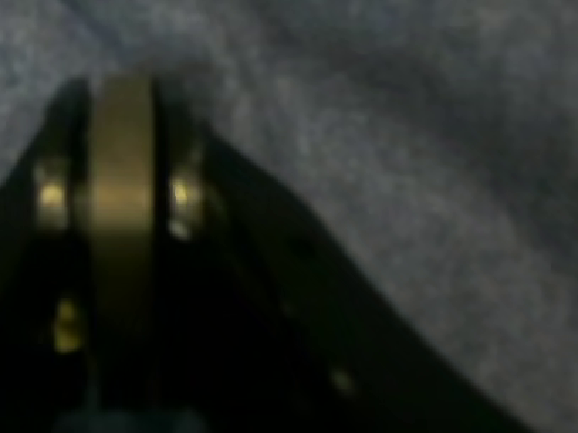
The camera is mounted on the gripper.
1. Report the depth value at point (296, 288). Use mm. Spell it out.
seventy-eight millimetres
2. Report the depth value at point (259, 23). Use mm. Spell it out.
one hundred twelve millimetres
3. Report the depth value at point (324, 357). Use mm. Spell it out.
sixty-nine millimetres
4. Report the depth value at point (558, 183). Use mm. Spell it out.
one hundred twenty-one millimetres
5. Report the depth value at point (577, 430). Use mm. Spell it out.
one hundred twenty-seven millimetres
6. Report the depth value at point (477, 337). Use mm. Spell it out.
one hundred twenty-two millimetres
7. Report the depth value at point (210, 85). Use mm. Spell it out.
one hundred ten millimetres
